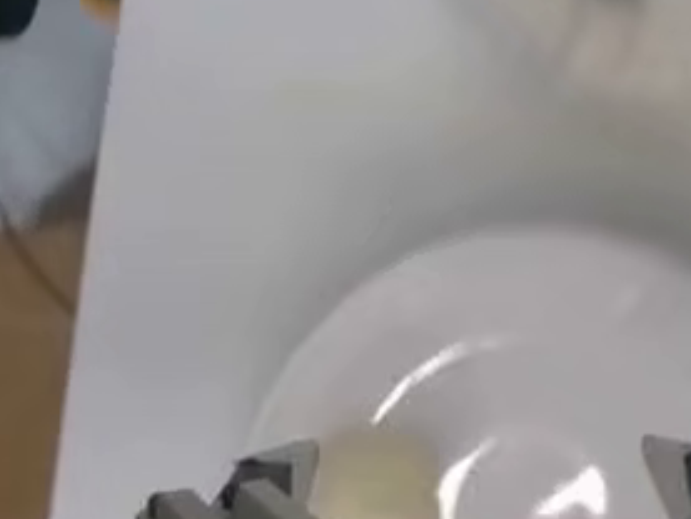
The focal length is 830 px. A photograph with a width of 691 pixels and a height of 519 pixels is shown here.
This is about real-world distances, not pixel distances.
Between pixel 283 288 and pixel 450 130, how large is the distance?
0.12m

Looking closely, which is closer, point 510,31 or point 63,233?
point 510,31

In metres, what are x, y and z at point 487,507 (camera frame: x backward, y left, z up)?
(-0.427, -0.075, -0.130)

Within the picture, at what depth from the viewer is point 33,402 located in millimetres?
1214

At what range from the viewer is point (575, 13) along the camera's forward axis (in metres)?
0.34

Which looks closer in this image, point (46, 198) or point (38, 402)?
point (46, 198)

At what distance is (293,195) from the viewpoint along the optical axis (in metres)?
0.43

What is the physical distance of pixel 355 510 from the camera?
1.403 feet

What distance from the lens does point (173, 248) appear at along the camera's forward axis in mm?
435

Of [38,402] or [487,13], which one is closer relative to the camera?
[487,13]

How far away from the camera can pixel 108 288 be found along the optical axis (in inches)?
17.15

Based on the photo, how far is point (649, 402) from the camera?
0.42m

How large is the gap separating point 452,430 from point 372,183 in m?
0.14

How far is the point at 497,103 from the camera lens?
42.8 cm

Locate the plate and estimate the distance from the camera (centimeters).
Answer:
[540, 333], 42.3 centimeters

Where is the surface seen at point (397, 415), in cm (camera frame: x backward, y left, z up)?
(-42.6, -2.8, -8.0)

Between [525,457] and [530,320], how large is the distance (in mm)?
72
